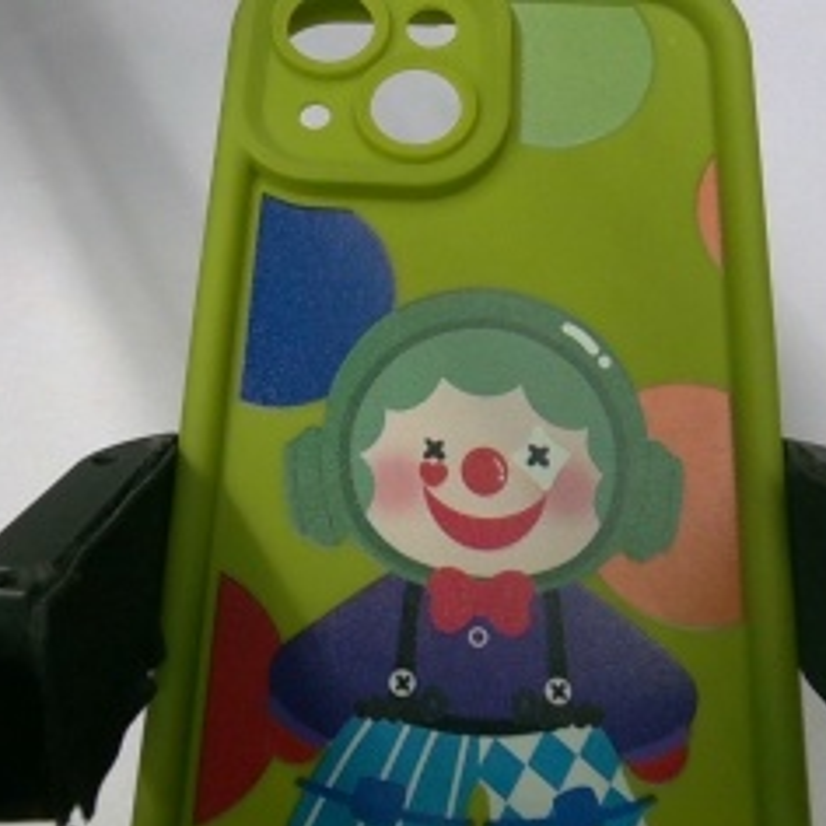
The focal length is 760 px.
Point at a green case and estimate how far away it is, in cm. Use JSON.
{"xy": [481, 607], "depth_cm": 7.9}
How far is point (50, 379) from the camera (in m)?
0.199
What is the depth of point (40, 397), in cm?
19.7
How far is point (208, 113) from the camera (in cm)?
22.5
